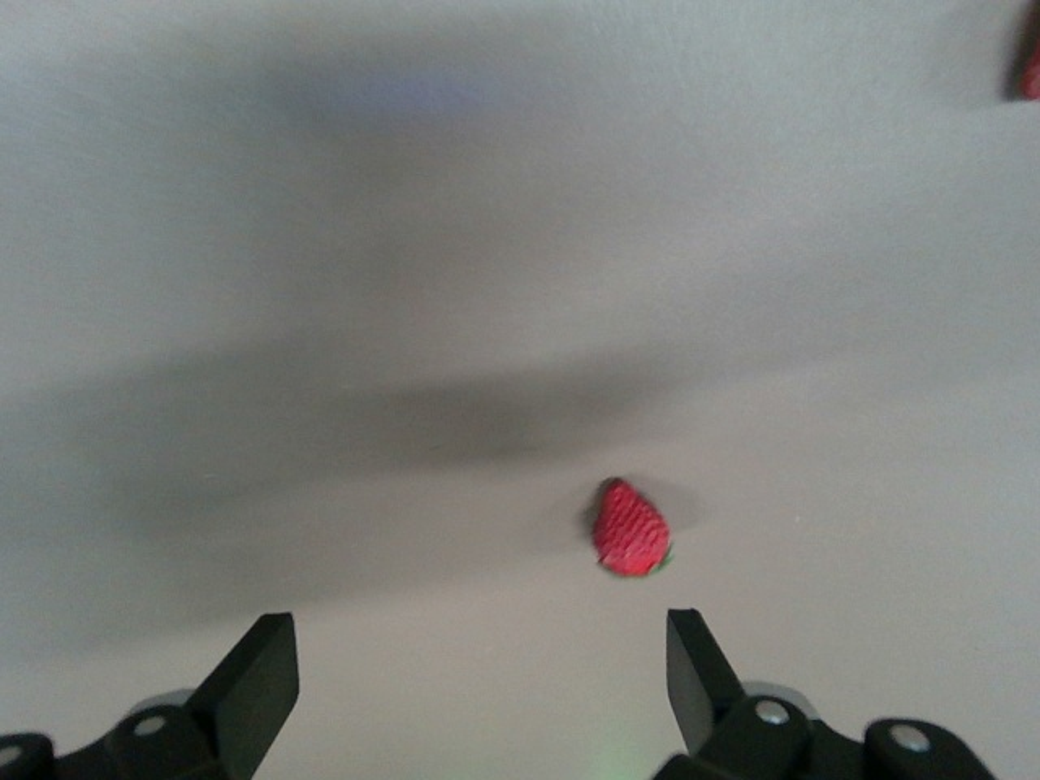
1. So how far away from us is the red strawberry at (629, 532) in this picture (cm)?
approximately 24.3 cm
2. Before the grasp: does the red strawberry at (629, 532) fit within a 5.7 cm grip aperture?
yep
